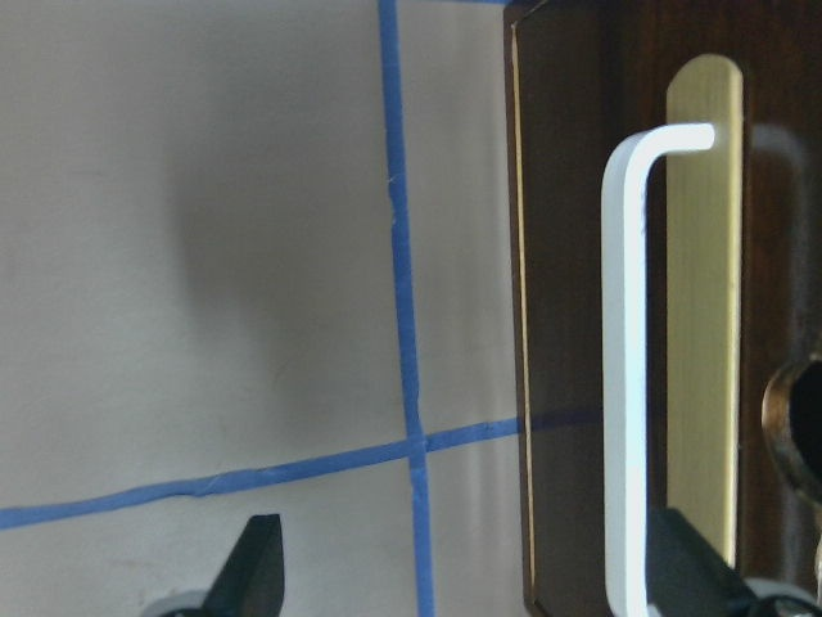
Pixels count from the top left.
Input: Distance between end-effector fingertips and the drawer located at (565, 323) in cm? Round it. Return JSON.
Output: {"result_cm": 15}
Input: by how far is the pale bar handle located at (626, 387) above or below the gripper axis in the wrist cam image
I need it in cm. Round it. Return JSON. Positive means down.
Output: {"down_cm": -3}
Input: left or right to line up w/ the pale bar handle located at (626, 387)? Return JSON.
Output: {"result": "right"}
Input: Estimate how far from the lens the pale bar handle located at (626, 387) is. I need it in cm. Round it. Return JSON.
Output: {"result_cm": 18}
